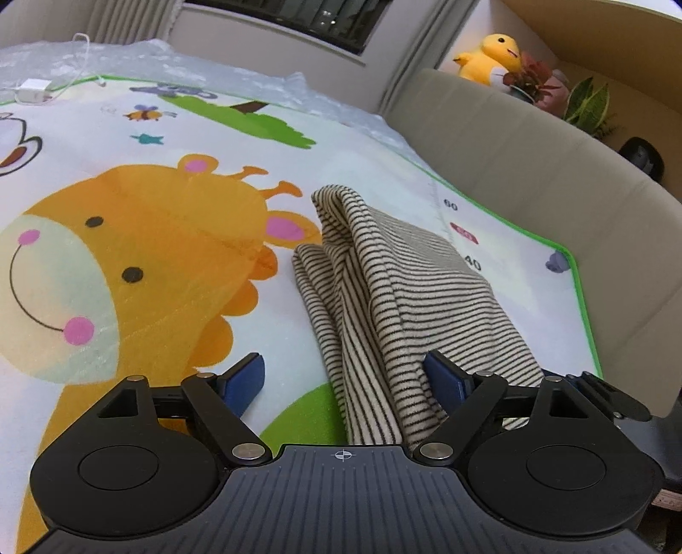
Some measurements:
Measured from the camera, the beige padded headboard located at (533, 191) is 581 mm away.
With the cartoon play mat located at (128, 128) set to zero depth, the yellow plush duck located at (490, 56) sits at 666 mm.
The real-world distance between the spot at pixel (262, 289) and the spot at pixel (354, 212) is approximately 82 mm.
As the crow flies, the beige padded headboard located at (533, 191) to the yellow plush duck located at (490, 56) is 830 mm.
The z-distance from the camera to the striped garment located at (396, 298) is 144 mm.
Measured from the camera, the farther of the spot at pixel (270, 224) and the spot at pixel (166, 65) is the spot at pixel (166, 65).
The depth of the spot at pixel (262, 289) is 203 mm.
